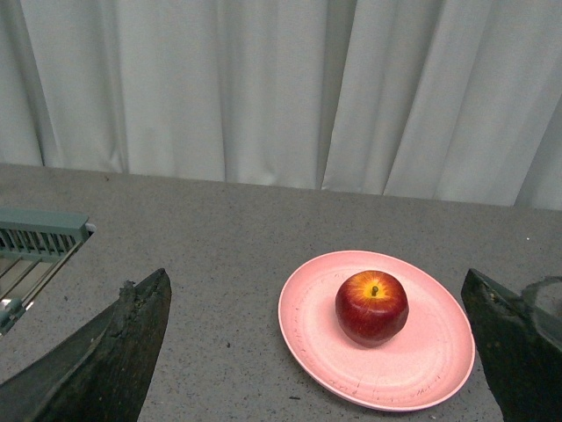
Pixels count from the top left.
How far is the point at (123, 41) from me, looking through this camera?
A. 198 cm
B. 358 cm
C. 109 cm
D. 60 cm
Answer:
D. 60 cm
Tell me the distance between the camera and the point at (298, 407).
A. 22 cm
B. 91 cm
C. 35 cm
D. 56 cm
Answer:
C. 35 cm
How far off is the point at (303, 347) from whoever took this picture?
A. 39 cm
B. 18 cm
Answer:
A. 39 cm
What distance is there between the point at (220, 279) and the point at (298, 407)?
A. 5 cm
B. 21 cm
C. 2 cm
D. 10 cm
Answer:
B. 21 cm
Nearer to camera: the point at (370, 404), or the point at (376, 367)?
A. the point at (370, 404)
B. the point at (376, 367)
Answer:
A. the point at (370, 404)
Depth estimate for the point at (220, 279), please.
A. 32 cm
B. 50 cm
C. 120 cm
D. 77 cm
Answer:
B. 50 cm
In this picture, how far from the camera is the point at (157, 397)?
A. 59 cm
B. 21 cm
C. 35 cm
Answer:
C. 35 cm
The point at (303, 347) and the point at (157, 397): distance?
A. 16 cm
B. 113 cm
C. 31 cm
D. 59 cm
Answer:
A. 16 cm
